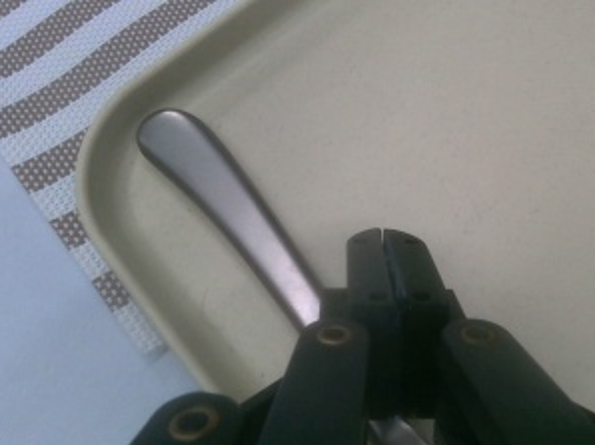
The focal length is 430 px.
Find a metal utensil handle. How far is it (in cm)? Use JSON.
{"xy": [182, 146], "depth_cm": 12.1}
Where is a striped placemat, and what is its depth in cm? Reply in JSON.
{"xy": [38, 56], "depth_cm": 13.9}
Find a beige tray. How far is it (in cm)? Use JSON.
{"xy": [526, 130], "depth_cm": 12.3}
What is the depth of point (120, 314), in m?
0.114
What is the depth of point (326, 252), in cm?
11.5
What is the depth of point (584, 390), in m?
0.105
